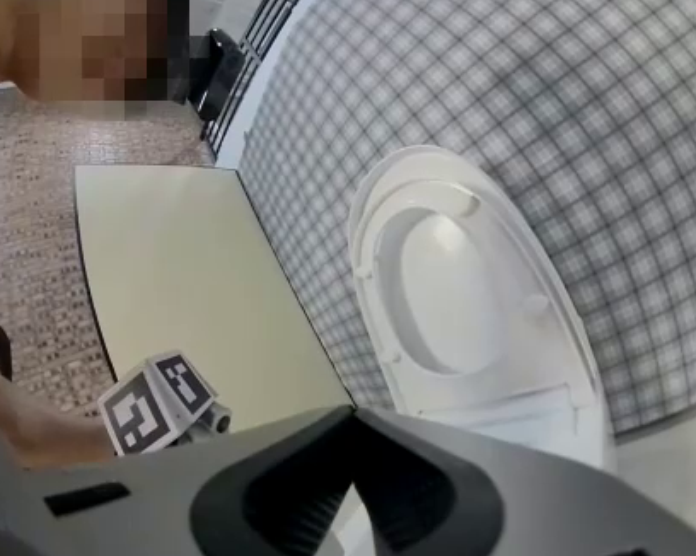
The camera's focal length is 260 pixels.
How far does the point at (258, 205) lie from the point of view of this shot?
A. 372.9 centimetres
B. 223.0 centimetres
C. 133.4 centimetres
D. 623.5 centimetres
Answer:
C
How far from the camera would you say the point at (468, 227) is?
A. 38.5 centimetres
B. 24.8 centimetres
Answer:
A
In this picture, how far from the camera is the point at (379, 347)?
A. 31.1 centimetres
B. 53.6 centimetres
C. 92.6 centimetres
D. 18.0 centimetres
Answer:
B
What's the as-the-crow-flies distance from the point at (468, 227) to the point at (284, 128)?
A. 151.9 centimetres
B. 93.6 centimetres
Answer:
B
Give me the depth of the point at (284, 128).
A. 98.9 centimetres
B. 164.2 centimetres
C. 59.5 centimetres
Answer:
A
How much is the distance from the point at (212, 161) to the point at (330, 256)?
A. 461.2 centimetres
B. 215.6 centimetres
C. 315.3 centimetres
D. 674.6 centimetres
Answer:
C
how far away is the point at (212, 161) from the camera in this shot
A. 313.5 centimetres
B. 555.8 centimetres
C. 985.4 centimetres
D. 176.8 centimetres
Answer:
A
